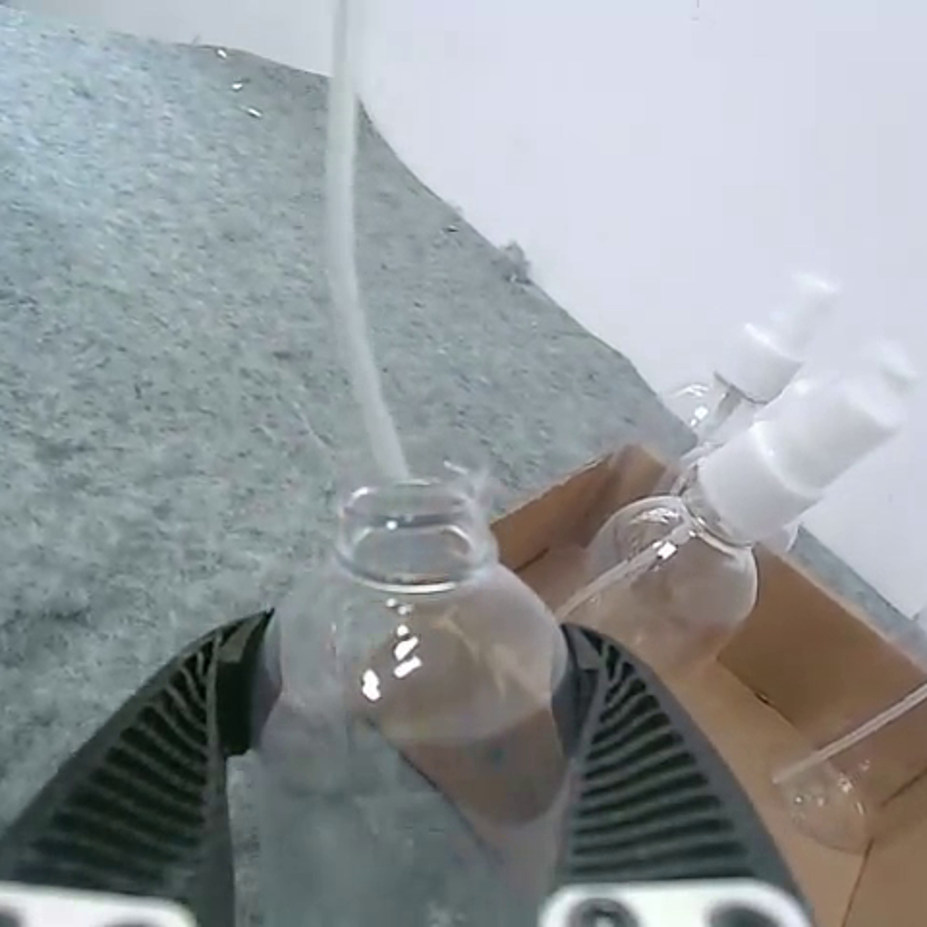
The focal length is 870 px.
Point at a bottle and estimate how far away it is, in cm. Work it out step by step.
Position in the image: (416, 665)
Opposite edges: (255, 697), (553, 697)
Span in the image = 553 − 255 = 298 px
Actual span ≈ 4.1 cm
Distance from the camera = focal length × actual span / span in the image = 870 × 4.1 / 298 = 12.0 cm
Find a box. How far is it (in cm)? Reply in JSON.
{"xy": [775, 674], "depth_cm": 29.8}
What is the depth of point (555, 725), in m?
0.12
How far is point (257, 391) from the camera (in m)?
0.32
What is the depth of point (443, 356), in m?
0.40
